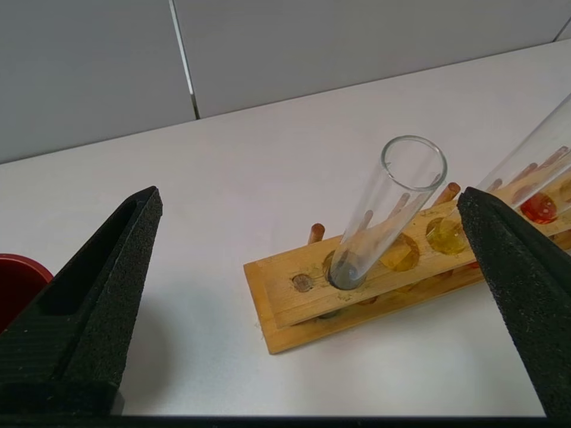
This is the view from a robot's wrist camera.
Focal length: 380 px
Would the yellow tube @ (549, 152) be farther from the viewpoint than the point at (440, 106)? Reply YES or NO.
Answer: NO
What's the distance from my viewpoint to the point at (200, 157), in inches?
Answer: Looks like 13.3 in.
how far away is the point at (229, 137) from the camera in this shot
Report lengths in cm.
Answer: Roughly 35.1 cm.
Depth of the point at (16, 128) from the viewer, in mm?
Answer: 303 mm.
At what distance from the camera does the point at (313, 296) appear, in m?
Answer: Close to 0.188 m.
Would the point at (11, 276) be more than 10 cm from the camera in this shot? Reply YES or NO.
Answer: YES
